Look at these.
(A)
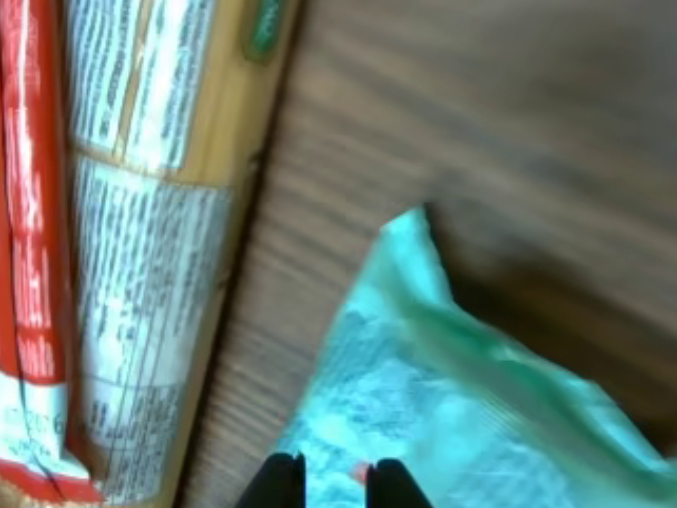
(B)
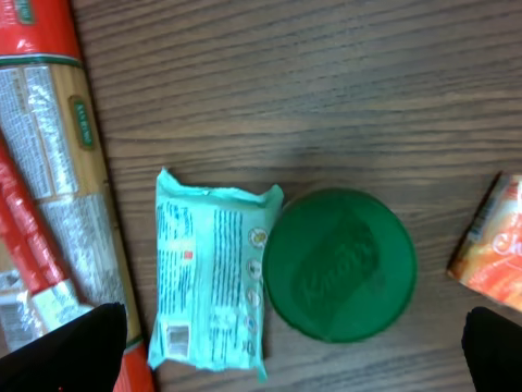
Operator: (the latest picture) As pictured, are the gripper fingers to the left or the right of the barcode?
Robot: right
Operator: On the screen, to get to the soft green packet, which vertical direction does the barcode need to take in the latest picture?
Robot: up
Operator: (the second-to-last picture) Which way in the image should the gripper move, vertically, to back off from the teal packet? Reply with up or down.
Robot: up
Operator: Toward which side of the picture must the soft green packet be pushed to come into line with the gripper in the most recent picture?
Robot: right
